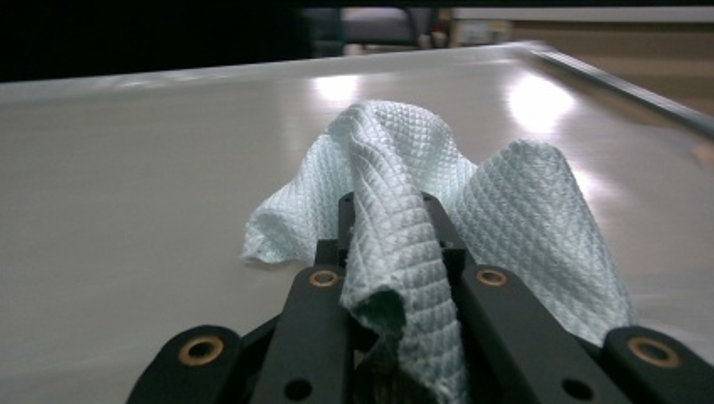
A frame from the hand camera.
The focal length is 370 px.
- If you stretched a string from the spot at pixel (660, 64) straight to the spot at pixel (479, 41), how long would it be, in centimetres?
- 59.1 centimetres.
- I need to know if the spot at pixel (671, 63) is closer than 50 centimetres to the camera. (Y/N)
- N.
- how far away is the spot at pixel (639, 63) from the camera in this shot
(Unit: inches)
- 48.0 inches.
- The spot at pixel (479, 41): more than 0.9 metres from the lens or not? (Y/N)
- Y.
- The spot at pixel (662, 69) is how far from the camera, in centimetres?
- 120.7 centimetres.
